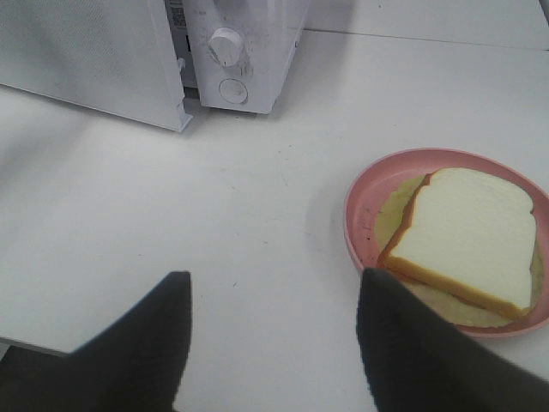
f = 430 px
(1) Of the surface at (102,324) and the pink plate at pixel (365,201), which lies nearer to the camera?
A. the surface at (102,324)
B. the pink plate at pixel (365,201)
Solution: A
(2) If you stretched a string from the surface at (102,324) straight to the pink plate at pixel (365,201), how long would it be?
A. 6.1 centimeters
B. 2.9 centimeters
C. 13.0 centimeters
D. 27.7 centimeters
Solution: D
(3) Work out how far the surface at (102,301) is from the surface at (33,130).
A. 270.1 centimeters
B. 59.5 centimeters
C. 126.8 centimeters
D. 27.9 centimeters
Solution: D
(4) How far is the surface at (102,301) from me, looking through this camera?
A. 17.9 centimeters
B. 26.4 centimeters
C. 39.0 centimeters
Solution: C
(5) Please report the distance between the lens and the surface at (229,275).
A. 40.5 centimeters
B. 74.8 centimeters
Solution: A
